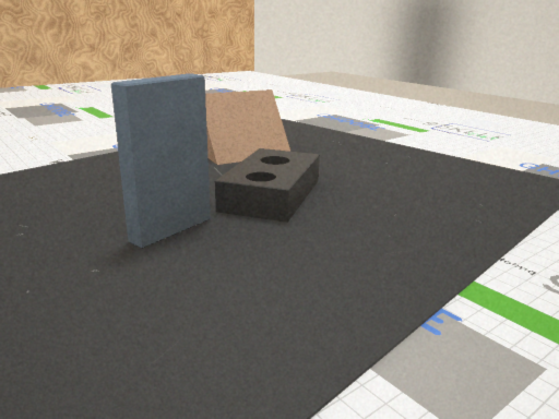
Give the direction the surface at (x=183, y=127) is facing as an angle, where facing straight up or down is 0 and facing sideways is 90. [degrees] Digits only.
90

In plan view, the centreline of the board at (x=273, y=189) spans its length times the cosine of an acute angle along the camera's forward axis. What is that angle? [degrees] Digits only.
17

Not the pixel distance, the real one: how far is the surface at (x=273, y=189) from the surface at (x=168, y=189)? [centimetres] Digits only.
5.6

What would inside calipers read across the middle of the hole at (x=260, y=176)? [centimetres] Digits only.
1.8

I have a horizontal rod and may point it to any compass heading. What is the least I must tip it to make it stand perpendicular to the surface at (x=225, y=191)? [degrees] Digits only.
0

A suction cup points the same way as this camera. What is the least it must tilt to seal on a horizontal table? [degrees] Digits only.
68

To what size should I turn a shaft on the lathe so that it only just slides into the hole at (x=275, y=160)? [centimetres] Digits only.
1.9

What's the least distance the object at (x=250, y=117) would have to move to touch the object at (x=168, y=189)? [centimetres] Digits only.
9.6

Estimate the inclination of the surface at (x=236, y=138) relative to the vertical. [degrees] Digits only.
37

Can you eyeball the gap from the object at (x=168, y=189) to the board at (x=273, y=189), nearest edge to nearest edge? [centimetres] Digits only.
1.0

